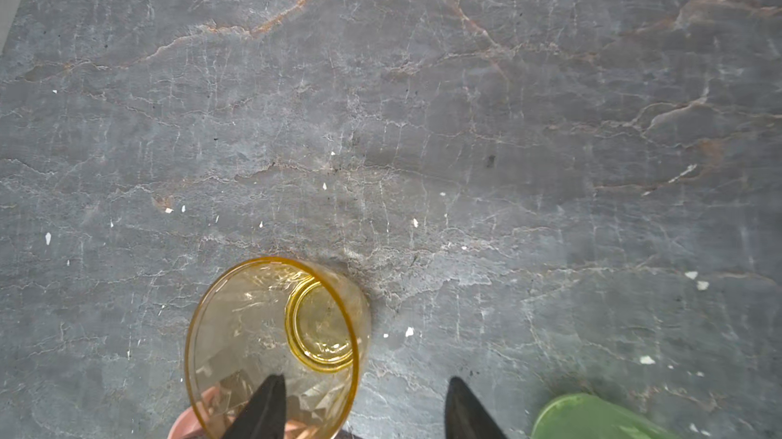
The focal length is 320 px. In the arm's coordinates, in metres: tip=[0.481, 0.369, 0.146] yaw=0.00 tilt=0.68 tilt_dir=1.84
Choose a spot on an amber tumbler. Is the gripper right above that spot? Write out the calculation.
Amber tumbler: pixel (273, 342)
Going straight down, the gripper lands at: (400, 321)
Offset right in the image ≈ -0.093 m
Offset up in the image ≈ -0.015 m
Image right, in the arm's axes = (cos(yaw), sin(yaw)) = (cos(0.00), sin(0.00)) = (1.000, 0.000)
Image up, in the arm's axes = (-sin(yaw), cos(yaw)) = (0.000, 1.000)
Move = offset right × image right + offset up × image up = -0.093 × (1.000, 0.000) + (-0.015) × (0.000, 1.000) = (-0.093, -0.015) m
Goal = tip + move = (0.481, 0.369) + (-0.093, -0.015) = (0.388, 0.354) m
Distance to move = √((-0.093)² + (-0.015)²) = 0.094 m
Lined up (within 0.02 m)? 0.094 ≥ 0.02, so no
